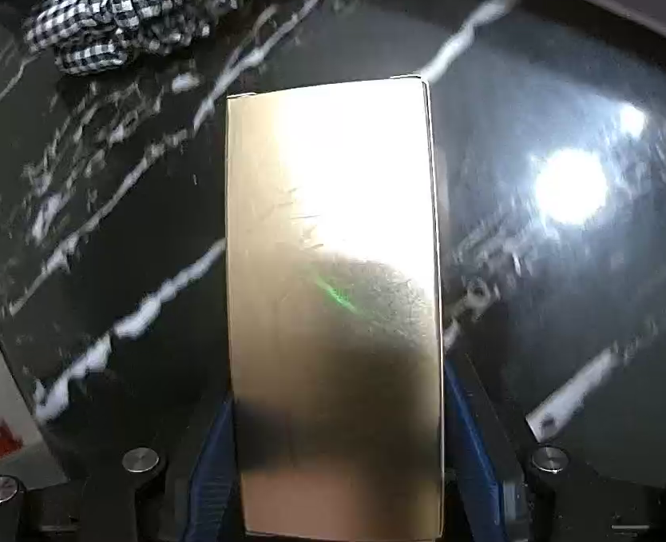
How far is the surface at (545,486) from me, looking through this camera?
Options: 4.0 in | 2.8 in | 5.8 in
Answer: 2.8 in
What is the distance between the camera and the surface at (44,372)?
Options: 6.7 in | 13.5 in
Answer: 6.7 in
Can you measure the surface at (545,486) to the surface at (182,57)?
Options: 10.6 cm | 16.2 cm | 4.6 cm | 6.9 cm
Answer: 16.2 cm
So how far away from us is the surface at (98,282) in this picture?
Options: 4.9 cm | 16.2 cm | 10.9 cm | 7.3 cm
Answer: 16.2 cm
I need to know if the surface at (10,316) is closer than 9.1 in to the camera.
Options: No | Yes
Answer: Yes
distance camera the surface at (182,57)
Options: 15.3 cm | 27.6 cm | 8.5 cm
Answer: 15.3 cm
